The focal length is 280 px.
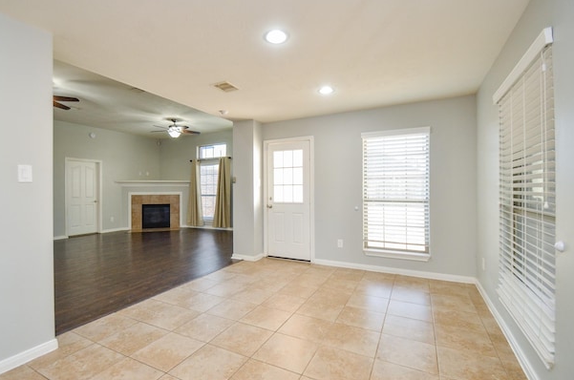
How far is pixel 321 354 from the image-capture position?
6.67 ft

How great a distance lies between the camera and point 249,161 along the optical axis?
180 inches

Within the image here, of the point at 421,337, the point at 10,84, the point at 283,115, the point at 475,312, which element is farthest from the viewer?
the point at 283,115

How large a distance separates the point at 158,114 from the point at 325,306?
202 inches

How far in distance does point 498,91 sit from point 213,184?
23.5ft

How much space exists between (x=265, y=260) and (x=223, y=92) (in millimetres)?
2725

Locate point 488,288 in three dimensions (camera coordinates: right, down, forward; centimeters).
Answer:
(202, 99, 281)

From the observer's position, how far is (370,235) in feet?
13.0

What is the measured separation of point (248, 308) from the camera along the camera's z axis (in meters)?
2.78

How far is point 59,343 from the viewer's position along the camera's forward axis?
2.15 meters

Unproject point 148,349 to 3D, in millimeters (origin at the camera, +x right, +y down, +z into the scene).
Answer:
(-1039, 1197, 2080)

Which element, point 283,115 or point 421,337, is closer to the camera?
point 421,337

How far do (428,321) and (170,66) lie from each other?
328 cm

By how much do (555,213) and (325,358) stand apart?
1.64 metres

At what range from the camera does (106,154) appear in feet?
24.2

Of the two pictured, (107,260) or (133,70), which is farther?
(107,260)

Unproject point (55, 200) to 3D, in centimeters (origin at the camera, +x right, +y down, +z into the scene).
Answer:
(-536, 25, 636)

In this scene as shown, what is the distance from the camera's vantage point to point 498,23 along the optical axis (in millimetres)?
1893

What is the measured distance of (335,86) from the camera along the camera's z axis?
119 inches

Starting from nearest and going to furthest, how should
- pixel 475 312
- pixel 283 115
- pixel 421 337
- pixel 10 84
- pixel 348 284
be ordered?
pixel 10 84 → pixel 421 337 → pixel 475 312 → pixel 348 284 → pixel 283 115

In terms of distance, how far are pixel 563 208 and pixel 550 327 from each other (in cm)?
64

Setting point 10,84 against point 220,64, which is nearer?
point 10,84

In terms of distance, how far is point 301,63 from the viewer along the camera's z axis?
8.09ft
